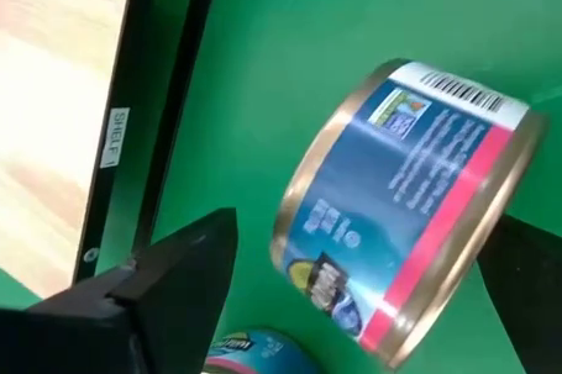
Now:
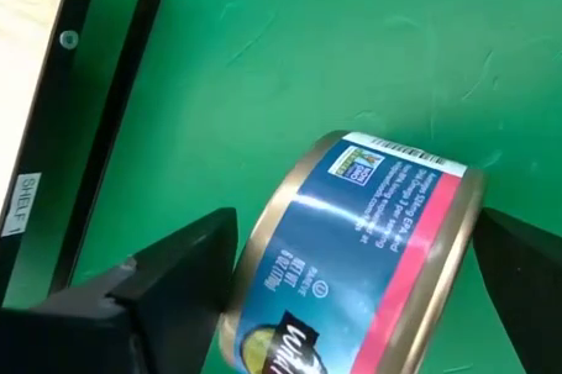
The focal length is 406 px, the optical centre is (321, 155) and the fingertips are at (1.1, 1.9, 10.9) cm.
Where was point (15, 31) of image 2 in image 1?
out of view
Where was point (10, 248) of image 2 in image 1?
[107, 180]
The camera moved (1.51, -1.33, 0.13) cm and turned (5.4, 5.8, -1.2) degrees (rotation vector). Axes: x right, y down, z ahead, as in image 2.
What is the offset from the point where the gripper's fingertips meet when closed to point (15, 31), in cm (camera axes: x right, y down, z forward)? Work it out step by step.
In image 1: out of view, so can't triangulate
Estimated depth ~ 15.8 cm
Right of the camera ~ -12.1 cm
Down from the camera ~ -4.9 cm
From the fingertips = (right, down, depth) - fingertips = (-12.1, -4.9, 15.8) - (1.1, 1.9, 10.9) = (-13.2, -6.8, 4.9) cm
Between the fingers? no
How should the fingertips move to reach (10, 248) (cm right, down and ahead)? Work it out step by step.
In image 1: (107, 180)
Lens distortion: small
With the camera's turn undone = (107, 180) rotated by (-5.4, -5.8, 1.2) degrees = (48, 216)
Shift in x = 48 - 10 = 38 px
Pixels from centre = 48 - 321 = -273 px
Depth = (focal length * move right - pixels from centre * move ahead) / shift = (406 * 1.51 - (-273) * 0.13) / 38 = (613.06 - (-35.49)) / 38 = 648.55 / 38 = 17.1 cm
Right of the camera ~ -13.3 cm
Down from the camera ~ 4.0 cm
From the fingertips = (right, down, depth) - fingertips = (-13.3, 4.0, 17.1) - (1.1, 1.9, 10.9) = (-14.4, 2.1, 6.2) cm
Between the fingers? no
